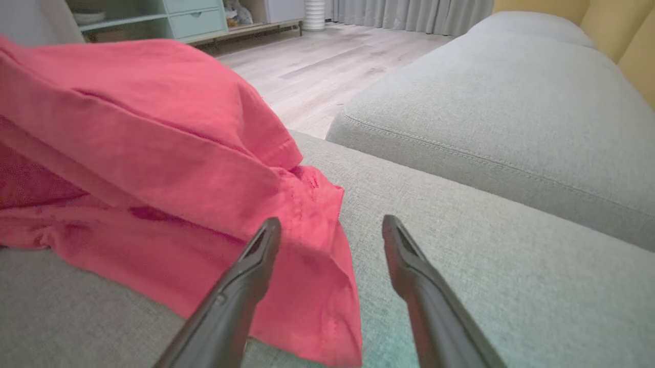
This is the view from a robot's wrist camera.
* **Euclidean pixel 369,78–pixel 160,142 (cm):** 172.7
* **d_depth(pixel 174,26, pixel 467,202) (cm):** 141.6
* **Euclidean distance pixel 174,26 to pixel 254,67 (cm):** 56.8
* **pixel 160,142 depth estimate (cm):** 9.1
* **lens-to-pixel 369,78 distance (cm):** 159.8
